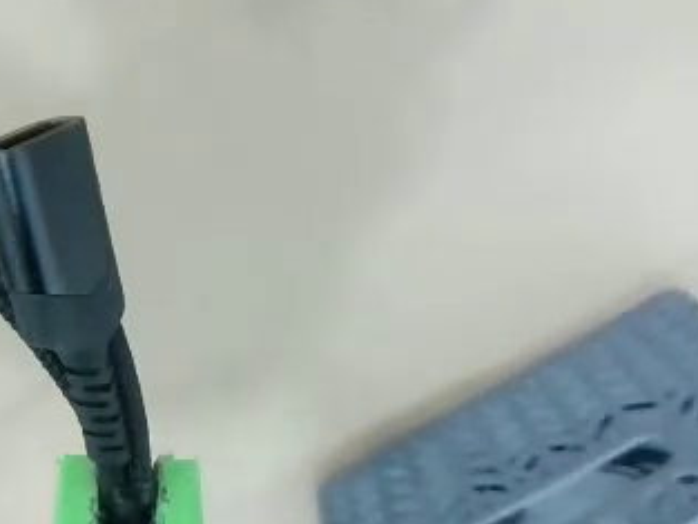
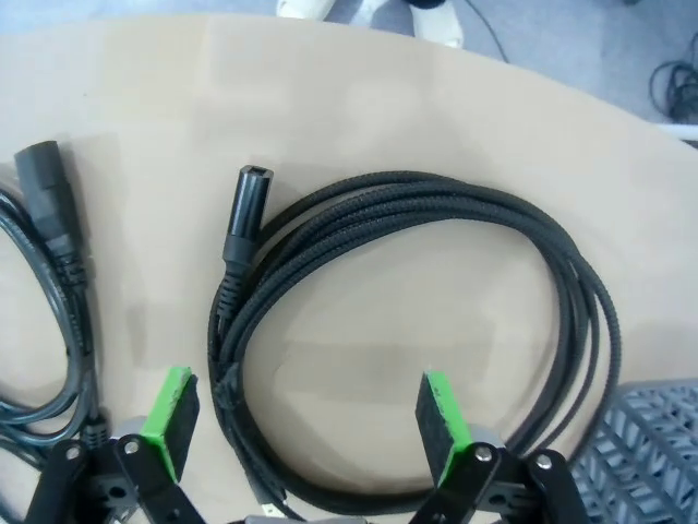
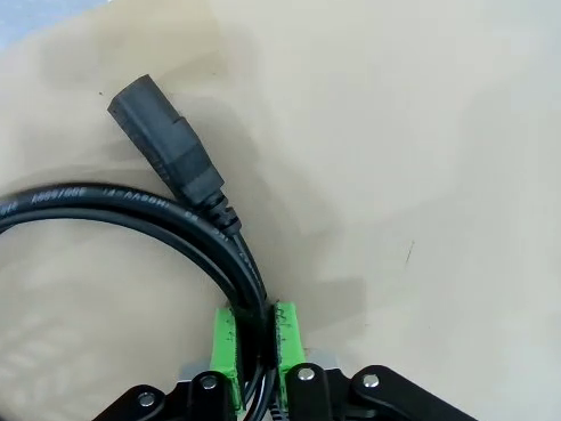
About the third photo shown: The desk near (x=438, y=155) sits 163 mm from the camera.
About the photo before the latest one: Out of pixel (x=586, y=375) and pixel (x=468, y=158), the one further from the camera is pixel (x=586, y=375).
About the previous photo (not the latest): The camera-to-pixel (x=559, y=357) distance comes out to 161 mm.
